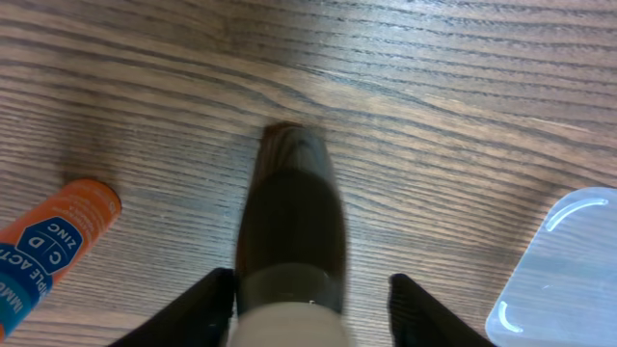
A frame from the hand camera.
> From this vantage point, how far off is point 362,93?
13.6 centimetres.
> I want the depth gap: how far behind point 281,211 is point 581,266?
8.8 centimetres.
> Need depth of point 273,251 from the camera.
8.2 centimetres.
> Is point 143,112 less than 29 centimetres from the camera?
Yes.
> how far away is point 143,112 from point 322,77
8.0 centimetres.
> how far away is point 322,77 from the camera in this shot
13.2 centimetres.
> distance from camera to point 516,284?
18.7 centimetres.
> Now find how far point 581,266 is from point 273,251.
20.0 centimetres.
